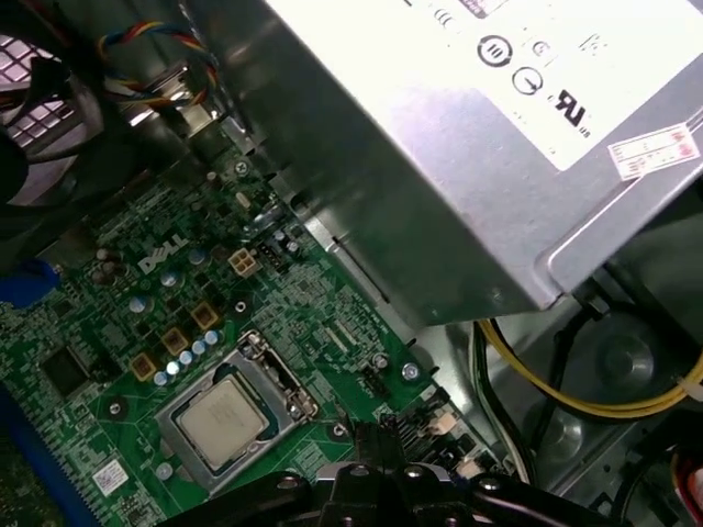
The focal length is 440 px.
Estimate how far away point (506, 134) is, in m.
0.077
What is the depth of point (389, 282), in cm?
18.7
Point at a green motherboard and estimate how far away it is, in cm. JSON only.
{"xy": [205, 307], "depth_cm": 20.6}
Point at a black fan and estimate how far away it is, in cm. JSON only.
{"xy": [52, 186], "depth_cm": 16.1}
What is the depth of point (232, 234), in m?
0.219
